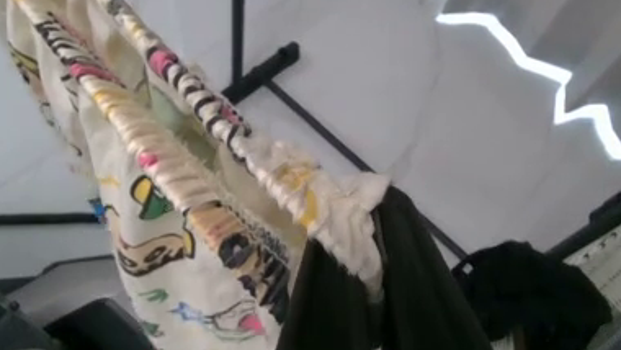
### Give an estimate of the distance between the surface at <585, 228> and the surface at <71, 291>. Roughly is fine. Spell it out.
Seventy-four centimetres.

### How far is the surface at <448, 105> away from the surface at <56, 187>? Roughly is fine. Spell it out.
Ninety-two centimetres.

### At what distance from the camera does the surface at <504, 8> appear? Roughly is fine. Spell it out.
One hundred forty-two centimetres.

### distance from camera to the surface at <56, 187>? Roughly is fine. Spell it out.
One hundred eight centimetres.

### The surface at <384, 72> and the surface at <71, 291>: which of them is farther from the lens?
The surface at <384, 72>.

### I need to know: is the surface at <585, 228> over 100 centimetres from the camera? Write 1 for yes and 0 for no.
0

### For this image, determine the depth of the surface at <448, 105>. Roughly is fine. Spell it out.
One hundred thirty-four centimetres.

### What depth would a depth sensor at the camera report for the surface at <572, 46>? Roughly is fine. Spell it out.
One hundred thirty-five centimetres.

